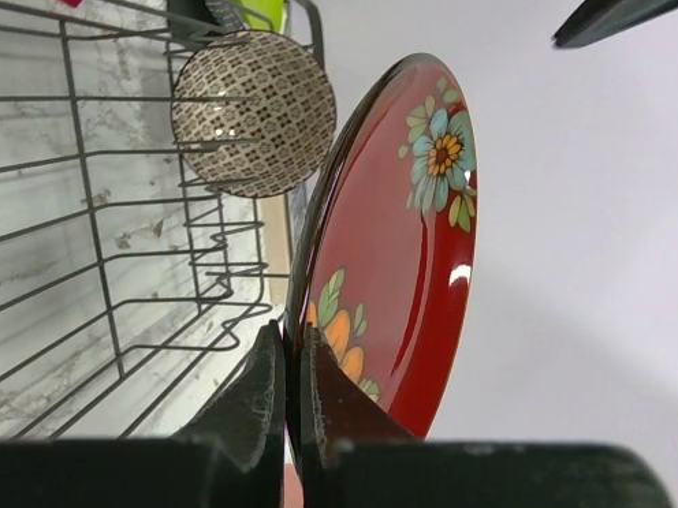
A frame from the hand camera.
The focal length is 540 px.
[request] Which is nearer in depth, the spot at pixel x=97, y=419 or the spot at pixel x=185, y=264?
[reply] The spot at pixel x=97, y=419.
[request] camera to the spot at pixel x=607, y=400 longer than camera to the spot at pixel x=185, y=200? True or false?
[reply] True.
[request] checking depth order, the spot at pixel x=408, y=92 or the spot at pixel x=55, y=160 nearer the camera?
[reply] The spot at pixel x=408, y=92.
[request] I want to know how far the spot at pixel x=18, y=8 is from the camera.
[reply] 261 mm.
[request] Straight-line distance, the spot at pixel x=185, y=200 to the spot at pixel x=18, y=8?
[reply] 188 mm.
